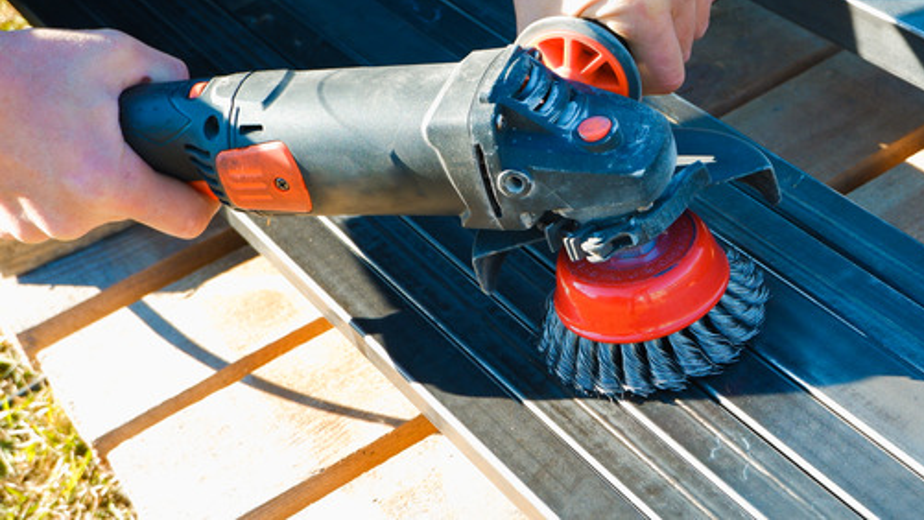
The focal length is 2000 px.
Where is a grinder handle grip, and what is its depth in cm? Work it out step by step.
Location: (301, 139)
Edge pixels: (120, 124), (434, 150)
Size in the image = √((434 − 120)² + (150 − 124)²) = 315 px
Actual size ≈ 14.2 cm
Distance = focal length × actual size ÷ size in the image = 2000 × 14.2 ÷ 315 = 90.2 cm
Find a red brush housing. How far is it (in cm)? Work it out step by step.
Location: (644, 286)
Edge pixels: (556, 314), (727, 259)
Size in the image = √((727 − 556)² + (314 − 259)²) = 180 px
Actual size ≈ 8.1 cm
Distance = focal length × actual size ÷ size in the image = 2000 × 8.1 ÷ 180 = 90.0 cm
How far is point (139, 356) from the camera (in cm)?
107.4
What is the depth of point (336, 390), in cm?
104.4
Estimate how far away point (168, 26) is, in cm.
121.9
